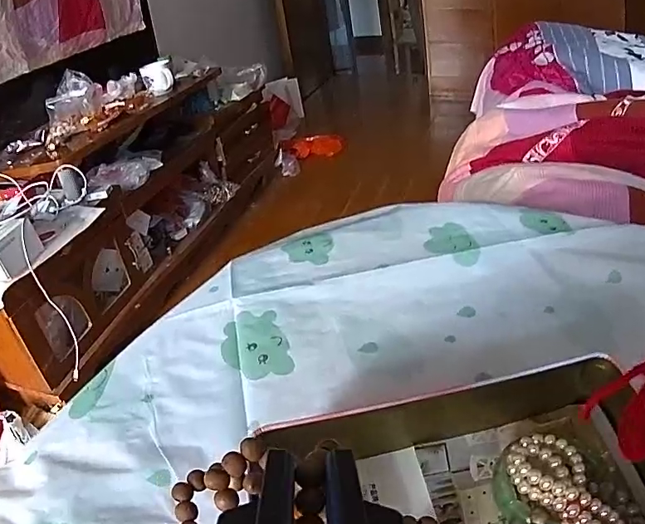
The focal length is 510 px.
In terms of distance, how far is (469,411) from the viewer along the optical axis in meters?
0.251

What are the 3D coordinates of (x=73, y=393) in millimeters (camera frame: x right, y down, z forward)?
(-599, 301, 1093)

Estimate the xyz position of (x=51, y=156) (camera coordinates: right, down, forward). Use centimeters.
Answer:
(-66.7, -28.3, 113.2)

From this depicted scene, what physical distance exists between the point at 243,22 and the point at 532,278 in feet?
8.703

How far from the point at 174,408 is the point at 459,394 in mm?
174

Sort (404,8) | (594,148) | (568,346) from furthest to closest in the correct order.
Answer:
(404,8)
(594,148)
(568,346)

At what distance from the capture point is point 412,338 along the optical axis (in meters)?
0.340

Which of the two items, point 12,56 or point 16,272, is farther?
point 12,56

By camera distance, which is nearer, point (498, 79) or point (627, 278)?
point (627, 278)

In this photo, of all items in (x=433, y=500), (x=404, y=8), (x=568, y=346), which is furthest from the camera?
(x=404, y=8)

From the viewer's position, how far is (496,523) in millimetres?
217

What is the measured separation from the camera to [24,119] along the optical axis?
1255 mm

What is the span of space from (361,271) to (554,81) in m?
1.034

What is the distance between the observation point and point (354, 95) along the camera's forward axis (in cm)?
338.1

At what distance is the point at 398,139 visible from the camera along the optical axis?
2.531 m

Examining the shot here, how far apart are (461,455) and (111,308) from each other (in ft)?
3.818

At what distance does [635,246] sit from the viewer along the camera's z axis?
384 millimetres

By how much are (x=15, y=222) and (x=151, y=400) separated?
0.831m

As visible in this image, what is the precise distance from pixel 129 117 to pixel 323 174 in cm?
107.9

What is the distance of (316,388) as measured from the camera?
0.310 meters

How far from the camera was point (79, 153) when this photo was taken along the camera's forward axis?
1.104m

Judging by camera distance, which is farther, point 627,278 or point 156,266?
point 156,266

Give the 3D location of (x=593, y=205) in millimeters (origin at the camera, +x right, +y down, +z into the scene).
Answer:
(319, -75, 543)
